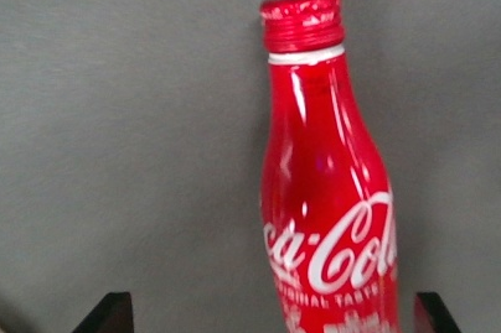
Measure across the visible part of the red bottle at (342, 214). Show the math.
Actual span ≈ 4.6 cm
Endpoints: (264, 222), (392, 209)
Span in the image = √((392 - 264)² + (222 - 209)²) = 129 px
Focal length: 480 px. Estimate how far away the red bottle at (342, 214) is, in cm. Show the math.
Depth = focal length · actual span / span in the image = 480 · 4.6 / 129 = 17.1 cm
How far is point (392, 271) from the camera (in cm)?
17.9
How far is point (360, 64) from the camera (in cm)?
18.8
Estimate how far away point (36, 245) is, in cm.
21.0
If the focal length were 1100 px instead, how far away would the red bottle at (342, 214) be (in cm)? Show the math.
Depth = focal length · actual span / span in the image = 1100 · 4.6 / 129 = 39.2 cm
